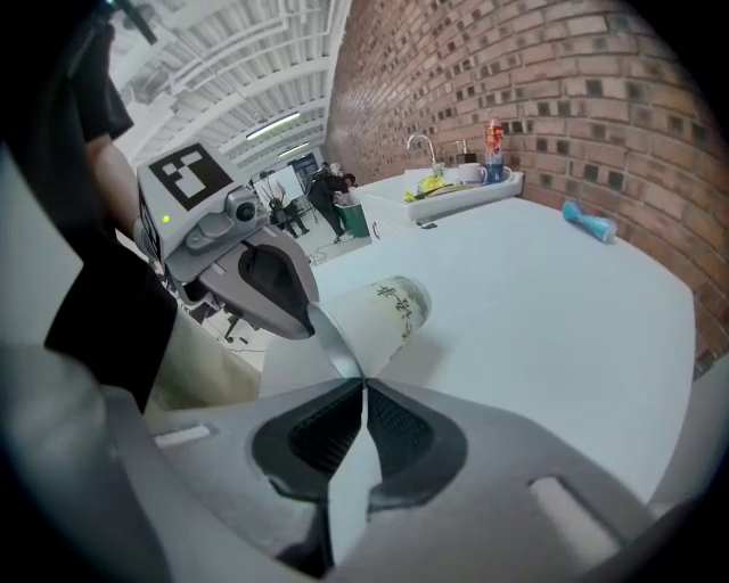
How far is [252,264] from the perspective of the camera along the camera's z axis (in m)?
0.143

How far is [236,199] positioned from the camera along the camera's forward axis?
11.2cm

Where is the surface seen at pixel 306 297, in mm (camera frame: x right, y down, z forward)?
(-55, 5, 159)

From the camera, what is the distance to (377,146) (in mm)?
1509

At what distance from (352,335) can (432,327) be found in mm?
129

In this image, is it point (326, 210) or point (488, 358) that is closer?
point (488, 358)

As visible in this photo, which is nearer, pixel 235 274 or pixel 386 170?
pixel 235 274

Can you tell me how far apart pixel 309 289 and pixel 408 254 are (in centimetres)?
24.5

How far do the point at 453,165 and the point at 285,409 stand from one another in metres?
1.129

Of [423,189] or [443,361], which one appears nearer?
[443,361]

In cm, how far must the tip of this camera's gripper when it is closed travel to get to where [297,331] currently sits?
6.4

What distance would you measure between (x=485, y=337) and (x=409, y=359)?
91 millimetres

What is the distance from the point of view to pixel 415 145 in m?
0.959

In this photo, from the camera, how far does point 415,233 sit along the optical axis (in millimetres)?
409

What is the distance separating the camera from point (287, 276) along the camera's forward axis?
0.166 m

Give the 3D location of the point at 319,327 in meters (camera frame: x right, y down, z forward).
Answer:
(-0.039, 0.030, 0.146)

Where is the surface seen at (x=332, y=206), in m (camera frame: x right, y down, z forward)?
(-0.504, -1.322, 2.476)

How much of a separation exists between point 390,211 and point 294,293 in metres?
0.574

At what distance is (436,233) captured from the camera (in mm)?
379

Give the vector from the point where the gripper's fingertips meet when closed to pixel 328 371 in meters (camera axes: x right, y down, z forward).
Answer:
(-0.038, 0.045, 0.094)

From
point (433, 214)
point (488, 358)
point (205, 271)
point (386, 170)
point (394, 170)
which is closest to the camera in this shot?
point (205, 271)

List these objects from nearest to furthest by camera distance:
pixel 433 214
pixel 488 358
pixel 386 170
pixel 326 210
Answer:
pixel 488 358
pixel 433 214
pixel 386 170
pixel 326 210

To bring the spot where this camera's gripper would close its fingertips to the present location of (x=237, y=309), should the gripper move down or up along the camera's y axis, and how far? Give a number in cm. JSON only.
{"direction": "up", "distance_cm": 4.0}

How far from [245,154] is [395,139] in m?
5.047

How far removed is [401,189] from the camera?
45.71 inches

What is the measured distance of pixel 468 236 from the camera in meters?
0.334

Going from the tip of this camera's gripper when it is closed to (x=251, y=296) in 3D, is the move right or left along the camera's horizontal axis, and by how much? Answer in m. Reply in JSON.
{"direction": "left", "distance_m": 0.085}
